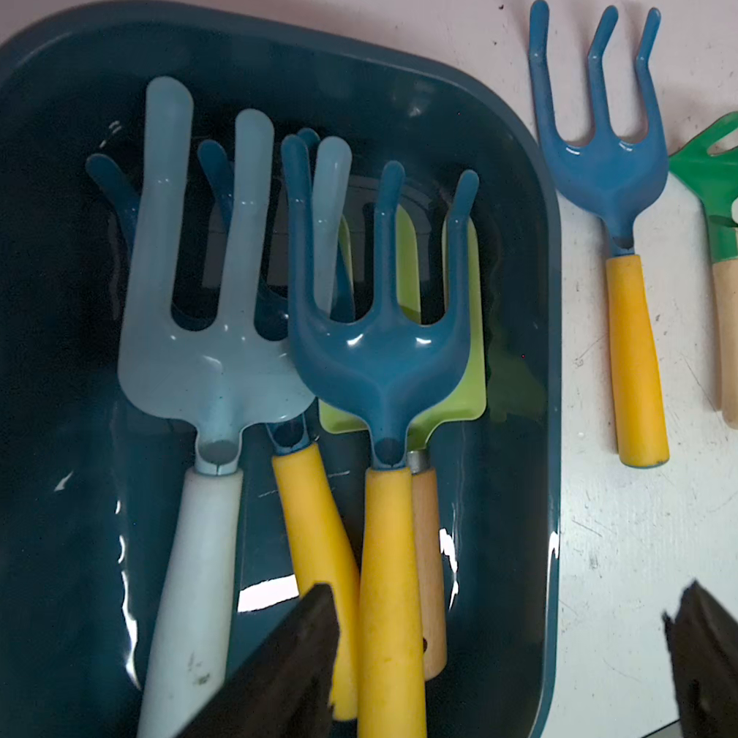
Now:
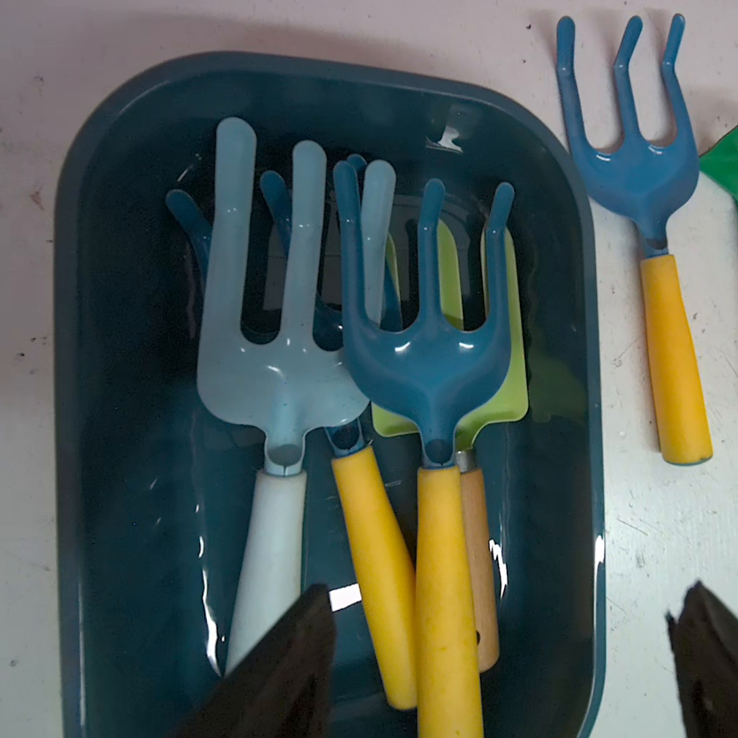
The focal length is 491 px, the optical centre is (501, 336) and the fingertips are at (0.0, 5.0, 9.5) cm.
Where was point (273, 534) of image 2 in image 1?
[203, 538]
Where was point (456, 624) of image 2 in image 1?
[402, 633]
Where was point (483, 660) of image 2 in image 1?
[428, 669]
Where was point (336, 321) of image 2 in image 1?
[281, 309]
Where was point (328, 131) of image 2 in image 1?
[277, 100]
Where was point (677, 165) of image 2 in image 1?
[647, 164]
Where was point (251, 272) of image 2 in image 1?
[185, 251]
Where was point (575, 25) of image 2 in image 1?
[550, 9]
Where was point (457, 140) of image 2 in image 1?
[420, 121]
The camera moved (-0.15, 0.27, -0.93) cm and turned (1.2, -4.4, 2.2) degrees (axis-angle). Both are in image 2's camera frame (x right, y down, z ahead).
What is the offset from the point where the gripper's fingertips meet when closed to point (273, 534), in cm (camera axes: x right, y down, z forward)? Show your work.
Same point in image 1: (203, 538)
Lens distortion: small
Without the rotation = (203, 538) rotated by (-1.2, 4.4, -2.2) degrees = (258, 552)
Shift in y = 552 - 534 = 18 px
Pixels from centre = 552 - 336 = 216 px
Depth = (focal length * move down - pixels from centre * move ahead) / shift = (491 * 0.27 - 216 * (-0.93)) / 18 = (132.57 - (-200.88)) / 18 = 333.45 / 18 = 18.5 cm
Right of the camera ≈ -8.6 cm
Down from the camera ≈ 7.0 cm
From the fingertips = (right, down, depth) - fingertips = (-8.6, 7.0, 18.5) - (0.0, 5.0, 9.5) = (-8.6, 2.0, 9.0) cm
Is that point where the fingertips would close? no
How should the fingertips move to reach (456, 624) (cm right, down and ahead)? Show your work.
Same point in image 1: (402, 633)
Lens distortion: small
Without the rotation = (402, 633) rotated by (-1.2, 4.4, -2.2) degrees = (451, 647)
Shift in y = 647 - 624 = 23 px
Pixels from centre = 647 - 336 = 311 px
Depth = (focal length * move down - pixels from centre * move ahead) / shift = (491 * 0.27 - 311 * (-0.93)) / 23 = (132.57 - (-289.23)) / 23 = 421.8 / 23 = 18.3 cm
Right of the camera ≈ -1.7 cm
Down from the camera ≈ 10.0 cm
From the fingertips = (right, down, depth) - fingertips = (-1.7, 10.0, 18.3) - (0.0, 5.0, 9.5) = (-1.7, 5.0, 8.8) cm
Is that point where the fingertips would close? no
